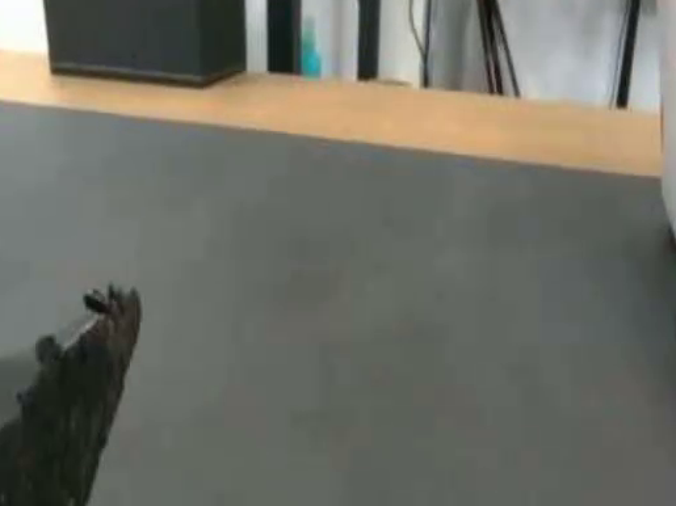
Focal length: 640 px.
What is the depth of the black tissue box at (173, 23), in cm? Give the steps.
True size ≈ 23.1 cm
Endpoints: (44, 19), (245, 26)
Apparent size = √((245 − 44)² + (26 − 19)²) = 201 px
Distance from the camera = focal length × true size ÷ apparent size = 640 × 23.1 ÷ 201 = 73.6 cm
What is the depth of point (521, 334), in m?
0.335
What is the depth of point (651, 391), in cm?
29.8
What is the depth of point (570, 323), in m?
0.344
